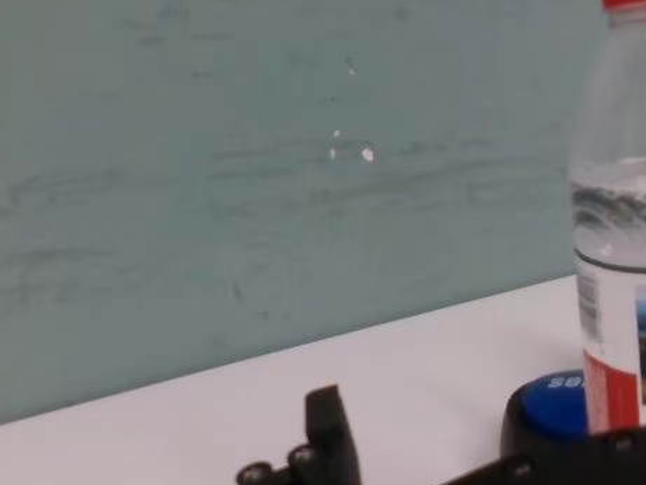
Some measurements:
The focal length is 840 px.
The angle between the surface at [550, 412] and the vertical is 73°.
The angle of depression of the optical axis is 15°.
